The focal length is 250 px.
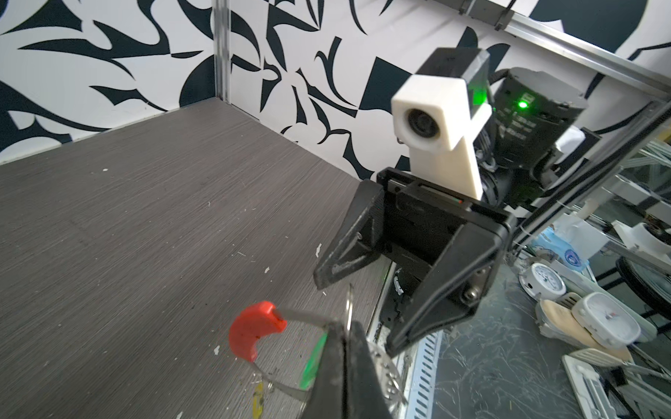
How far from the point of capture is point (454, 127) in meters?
0.12

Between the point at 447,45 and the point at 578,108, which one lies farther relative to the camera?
the point at 447,45

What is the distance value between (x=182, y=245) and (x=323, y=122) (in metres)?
0.50

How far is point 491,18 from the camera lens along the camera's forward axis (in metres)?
0.46

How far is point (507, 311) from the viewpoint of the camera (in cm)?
55.0

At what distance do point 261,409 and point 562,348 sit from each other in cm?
60.7

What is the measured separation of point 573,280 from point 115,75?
117.4 cm

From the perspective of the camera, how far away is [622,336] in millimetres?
477

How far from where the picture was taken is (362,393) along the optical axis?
64mm

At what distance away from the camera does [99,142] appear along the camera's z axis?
56.2cm

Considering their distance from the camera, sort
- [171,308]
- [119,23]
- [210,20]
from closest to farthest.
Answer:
[171,308] → [119,23] → [210,20]

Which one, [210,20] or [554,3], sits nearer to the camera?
[554,3]

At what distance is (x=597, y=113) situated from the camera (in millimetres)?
482

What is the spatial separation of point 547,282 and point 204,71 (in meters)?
1.09

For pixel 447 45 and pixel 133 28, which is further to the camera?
pixel 133 28

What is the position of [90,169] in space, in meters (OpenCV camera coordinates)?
(-0.489, -0.077, 0.509)

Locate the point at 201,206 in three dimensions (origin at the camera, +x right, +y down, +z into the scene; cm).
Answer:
(-27.8, -0.8, 52.4)

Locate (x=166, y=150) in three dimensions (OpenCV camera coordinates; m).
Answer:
(-0.403, -0.134, 0.601)

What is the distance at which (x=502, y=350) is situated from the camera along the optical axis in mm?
485

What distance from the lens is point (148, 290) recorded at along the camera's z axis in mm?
396

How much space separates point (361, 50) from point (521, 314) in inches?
27.52

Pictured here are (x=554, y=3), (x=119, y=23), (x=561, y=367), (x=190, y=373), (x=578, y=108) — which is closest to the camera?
(x=578, y=108)

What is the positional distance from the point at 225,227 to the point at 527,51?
0.70 metres
